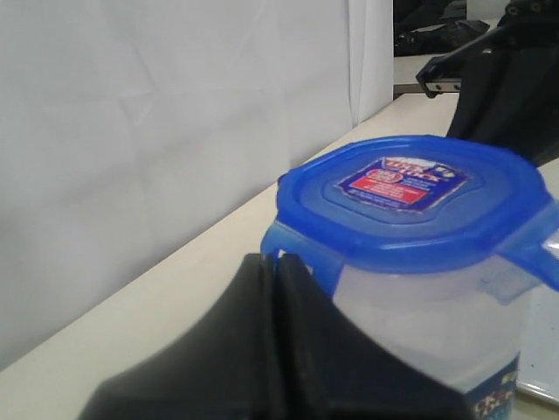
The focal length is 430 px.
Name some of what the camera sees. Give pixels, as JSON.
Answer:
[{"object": "lid", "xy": [410, 188]}]

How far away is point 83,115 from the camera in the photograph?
38.3cm

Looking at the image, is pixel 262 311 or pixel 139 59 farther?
pixel 139 59

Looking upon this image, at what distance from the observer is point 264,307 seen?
86 millimetres

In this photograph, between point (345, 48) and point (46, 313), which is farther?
point (345, 48)

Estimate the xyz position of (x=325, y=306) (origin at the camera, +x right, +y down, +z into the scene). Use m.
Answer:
(0.010, 0.023, 0.087)

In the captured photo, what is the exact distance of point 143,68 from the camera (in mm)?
426

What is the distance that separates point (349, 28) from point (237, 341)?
2.394ft

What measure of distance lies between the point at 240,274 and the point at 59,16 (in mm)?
350

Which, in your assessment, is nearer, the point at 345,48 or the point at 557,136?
the point at 557,136

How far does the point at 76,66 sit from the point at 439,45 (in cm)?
126.0

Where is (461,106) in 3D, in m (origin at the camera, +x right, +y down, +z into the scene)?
(0.099, -0.045, 0.234)

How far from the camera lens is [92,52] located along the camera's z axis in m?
0.384

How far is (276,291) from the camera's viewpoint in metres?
0.098

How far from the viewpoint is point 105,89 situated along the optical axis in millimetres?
397

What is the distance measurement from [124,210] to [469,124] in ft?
1.068

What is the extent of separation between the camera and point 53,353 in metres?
0.351

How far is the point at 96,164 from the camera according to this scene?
1.303ft
